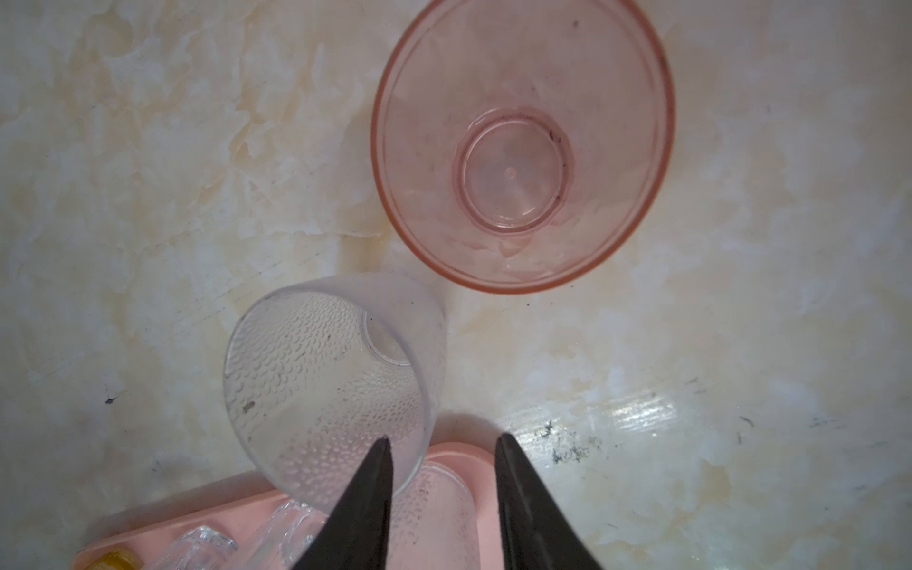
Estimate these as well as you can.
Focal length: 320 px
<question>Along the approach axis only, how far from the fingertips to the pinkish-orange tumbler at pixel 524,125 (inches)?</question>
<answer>approximately 3.9 inches</answer>
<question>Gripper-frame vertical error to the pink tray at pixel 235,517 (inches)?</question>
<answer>6.2 inches down</answer>
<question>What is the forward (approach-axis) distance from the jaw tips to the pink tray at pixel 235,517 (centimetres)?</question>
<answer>approximately 6.7 centimetres</answer>
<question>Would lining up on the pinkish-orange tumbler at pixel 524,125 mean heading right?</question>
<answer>yes</answer>
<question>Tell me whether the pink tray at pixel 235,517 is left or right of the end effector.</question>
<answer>left</answer>
